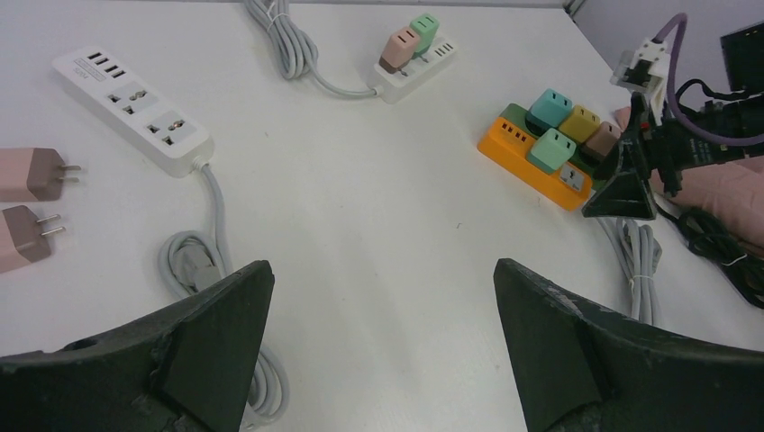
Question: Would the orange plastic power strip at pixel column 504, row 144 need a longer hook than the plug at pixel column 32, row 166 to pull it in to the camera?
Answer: Yes

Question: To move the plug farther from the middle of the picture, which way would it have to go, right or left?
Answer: Left

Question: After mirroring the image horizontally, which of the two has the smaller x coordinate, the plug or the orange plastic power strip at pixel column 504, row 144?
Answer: The orange plastic power strip

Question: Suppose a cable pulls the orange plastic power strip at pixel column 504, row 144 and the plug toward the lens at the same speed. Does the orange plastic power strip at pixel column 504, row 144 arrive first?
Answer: No

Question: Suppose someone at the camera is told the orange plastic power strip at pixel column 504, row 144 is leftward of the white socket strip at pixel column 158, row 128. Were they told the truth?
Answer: No

